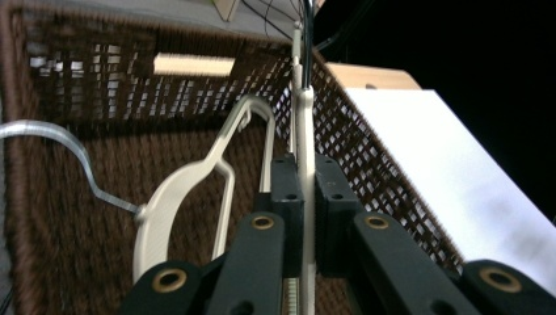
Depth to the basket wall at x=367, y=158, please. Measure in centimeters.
27.8
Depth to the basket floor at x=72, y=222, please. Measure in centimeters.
22.0
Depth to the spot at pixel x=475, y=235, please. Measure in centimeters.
47.4
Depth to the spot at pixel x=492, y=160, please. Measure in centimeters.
69.8
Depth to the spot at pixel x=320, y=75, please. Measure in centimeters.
31.0
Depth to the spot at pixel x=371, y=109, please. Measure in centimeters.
55.8
